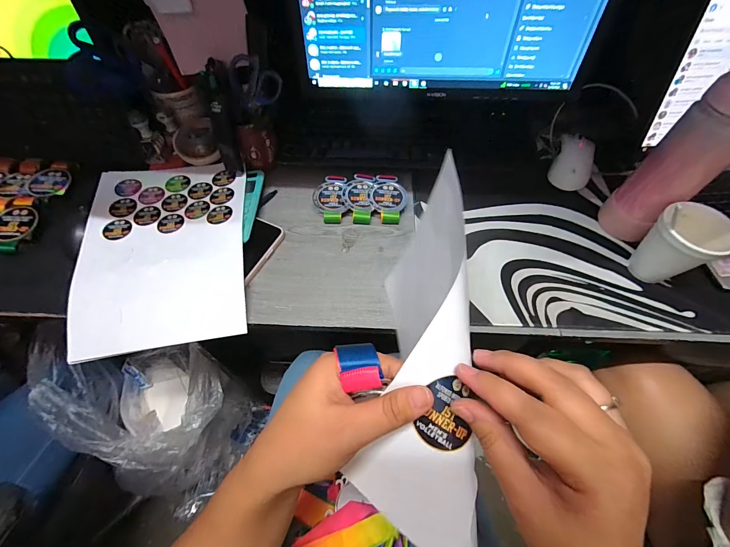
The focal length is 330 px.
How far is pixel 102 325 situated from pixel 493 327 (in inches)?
18.55

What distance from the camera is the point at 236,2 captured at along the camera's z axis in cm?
46.6

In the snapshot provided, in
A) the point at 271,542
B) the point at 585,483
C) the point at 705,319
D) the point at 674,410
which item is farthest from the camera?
the point at 674,410

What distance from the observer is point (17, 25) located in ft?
1.671

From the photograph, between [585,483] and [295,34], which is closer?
[585,483]

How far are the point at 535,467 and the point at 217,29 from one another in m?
0.623

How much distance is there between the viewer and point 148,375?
27.40 inches

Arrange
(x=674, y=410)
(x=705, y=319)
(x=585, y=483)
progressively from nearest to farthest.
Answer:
(x=585, y=483) → (x=705, y=319) → (x=674, y=410)

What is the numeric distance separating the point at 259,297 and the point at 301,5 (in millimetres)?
404

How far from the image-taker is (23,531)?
47.5 cm

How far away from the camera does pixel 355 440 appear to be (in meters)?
0.197

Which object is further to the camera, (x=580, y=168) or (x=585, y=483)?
(x=580, y=168)

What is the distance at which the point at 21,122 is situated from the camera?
1.815 feet

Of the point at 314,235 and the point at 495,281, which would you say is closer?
the point at 495,281

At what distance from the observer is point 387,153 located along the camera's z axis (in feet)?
1.860

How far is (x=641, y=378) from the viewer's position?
1.670ft

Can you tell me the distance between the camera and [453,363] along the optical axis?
206mm

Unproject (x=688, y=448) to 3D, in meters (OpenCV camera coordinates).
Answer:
(0.450, 0.244, 0.461)

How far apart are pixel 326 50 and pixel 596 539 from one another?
59.6cm

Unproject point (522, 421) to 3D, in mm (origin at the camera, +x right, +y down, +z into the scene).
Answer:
(81, 76, 170)

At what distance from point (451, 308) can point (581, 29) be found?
493mm

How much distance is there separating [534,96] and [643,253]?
0.286 metres

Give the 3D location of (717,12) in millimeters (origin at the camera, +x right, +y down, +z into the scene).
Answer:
(456, -338, 428)
